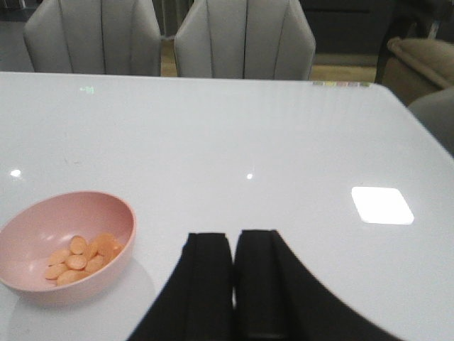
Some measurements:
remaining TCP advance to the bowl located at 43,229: 22.4 cm
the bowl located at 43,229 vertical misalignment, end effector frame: 12.5 cm down
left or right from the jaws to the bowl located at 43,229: left
